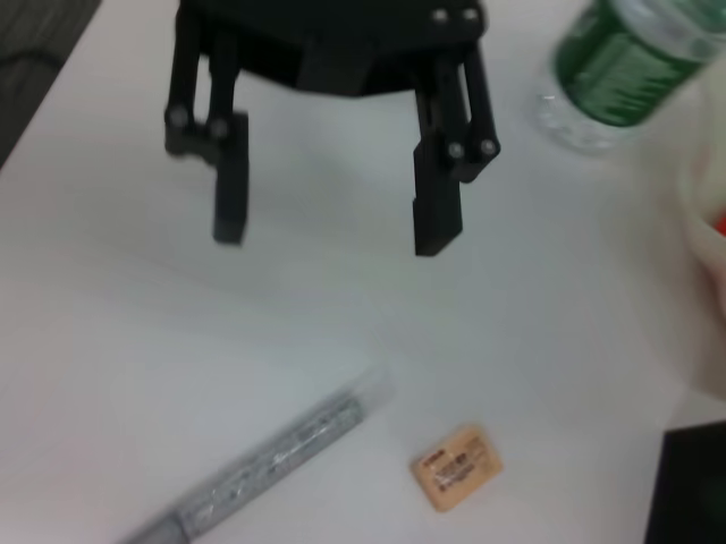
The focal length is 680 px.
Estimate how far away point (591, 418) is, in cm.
30.8
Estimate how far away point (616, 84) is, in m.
0.308
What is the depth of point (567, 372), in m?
0.313
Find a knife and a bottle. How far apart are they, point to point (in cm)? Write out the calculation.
Knife: at (267, 459), depth ≈ 26.1 cm
Bottle: at (624, 68), depth ≈ 29.9 cm
Gap across the image ≈ 21.8 cm
Depth gap = 29.9 − 26.1 = 3.8 cm
Distance = √(gap across the image² + depth gap²) = √(21.8² + 3.8²) = 22.1 cm
